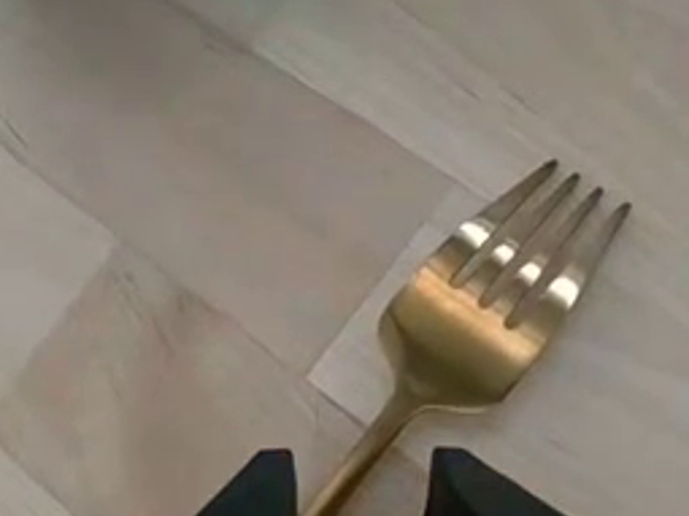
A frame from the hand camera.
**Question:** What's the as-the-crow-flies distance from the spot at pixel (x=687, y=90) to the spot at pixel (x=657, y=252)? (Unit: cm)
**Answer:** Approx. 3.1cm

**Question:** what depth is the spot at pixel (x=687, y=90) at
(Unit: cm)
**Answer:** Approx. 16.7cm

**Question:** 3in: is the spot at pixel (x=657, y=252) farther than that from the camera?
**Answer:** Yes

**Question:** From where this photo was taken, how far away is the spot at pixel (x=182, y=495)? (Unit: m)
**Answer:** Approx. 0.158m

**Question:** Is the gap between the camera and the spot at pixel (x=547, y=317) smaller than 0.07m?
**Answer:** No

